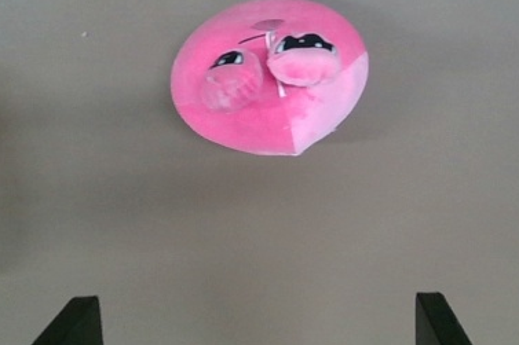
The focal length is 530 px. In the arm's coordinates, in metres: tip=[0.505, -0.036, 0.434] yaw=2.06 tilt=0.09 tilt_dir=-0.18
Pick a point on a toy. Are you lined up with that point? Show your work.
Toy: pixel (271, 74)
Where the gripper would land: (297, 118)
Offset right in the picture ≈ -0.020 m
Offset up in the picture ≈ 0.039 m
Picture right, in the arm's axes = (cos(yaw), sin(yaw)) = (cos(2.06), sin(2.06)) = (-0.470, 0.883)
Picture up, in the arm's axes = (-sin(yaw), cos(yaw)) = (-0.883, -0.470)
Move = offset right * picture right + offset up * picture up = -0.020 * (-0.470, 0.883) + 0.039 * (-0.883, -0.470) = (-0.025, -0.036) m
Goal = tip + move = (0.505, -0.036) + (-0.025, -0.036) = (0.480, -0.072) m
Length of the move = sqrt((-0.025)^2 + (-0.036)^2) = 0.044 m
Lined up (within 0.02 m)? 0.044 >= 0.02, so no
